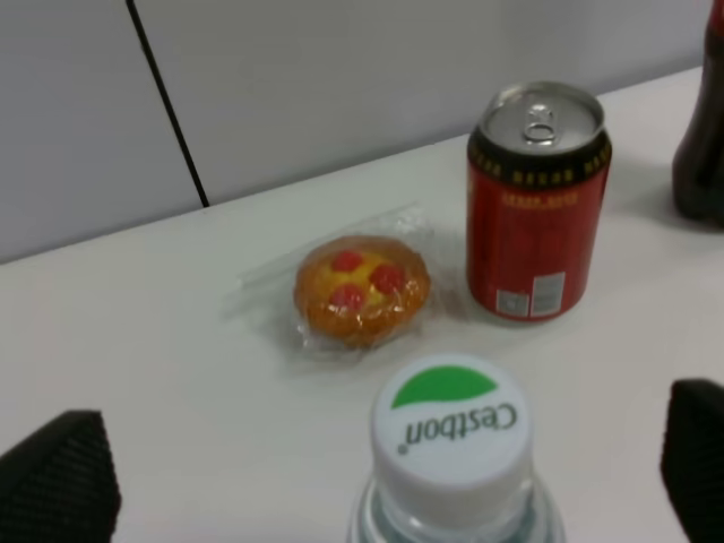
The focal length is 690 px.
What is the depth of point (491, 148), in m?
0.294
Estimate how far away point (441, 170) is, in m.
0.474
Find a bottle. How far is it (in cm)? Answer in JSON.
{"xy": [699, 155], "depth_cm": 37.1}
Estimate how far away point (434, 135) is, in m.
0.501
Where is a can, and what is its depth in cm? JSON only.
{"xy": [539, 144], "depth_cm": 28.6}
